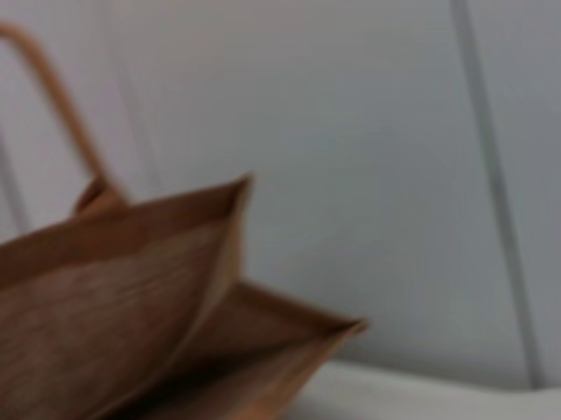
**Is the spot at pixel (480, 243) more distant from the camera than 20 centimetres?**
Yes

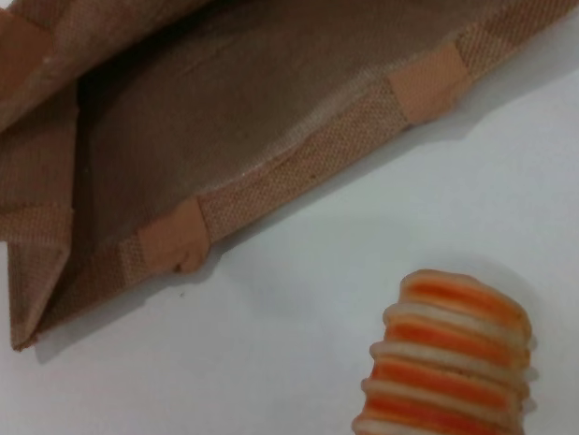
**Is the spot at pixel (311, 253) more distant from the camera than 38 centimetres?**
No

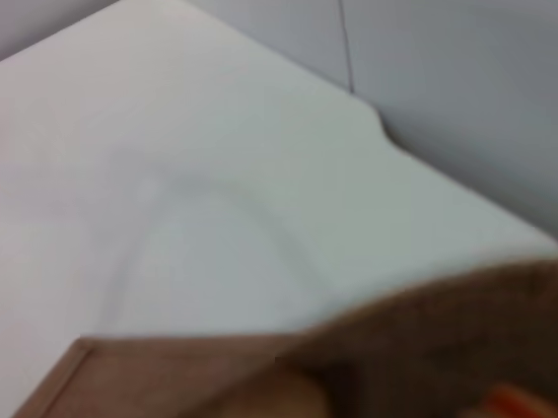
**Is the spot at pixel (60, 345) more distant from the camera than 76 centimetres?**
No

